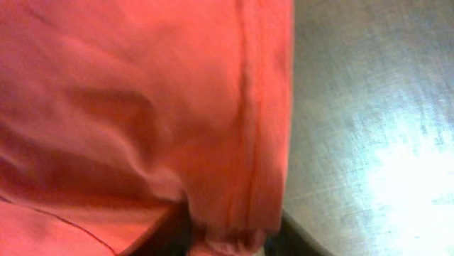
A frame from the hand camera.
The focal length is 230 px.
Question: In a straight line, how far is the sleeve hem seen at (248, 143) from the fingertips? (in millimeters) Return JSON.
Answer: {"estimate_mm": 33}

